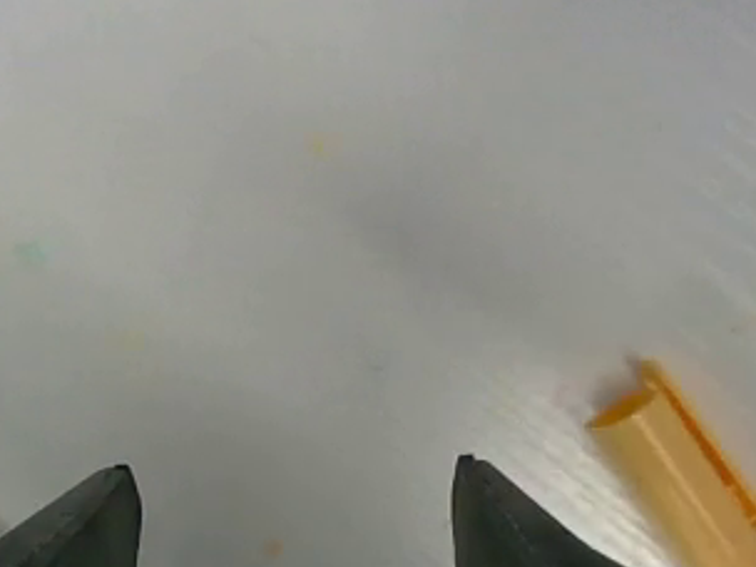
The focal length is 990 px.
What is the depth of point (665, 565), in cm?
21.2
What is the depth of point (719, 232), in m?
0.194
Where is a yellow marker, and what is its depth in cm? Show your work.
Position in the image: (707, 511)
Edges: (647, 508), (721, 454)
Span in pixels = sqrt((721 - 647)^2 + (508 - 454)^2) = 92 px
Actual span ≈ 1.9 cm
Depth = focal length * actual span / span in pixels = 990 * 1.9 / 92 = 20.4 cm
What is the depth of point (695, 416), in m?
0.203
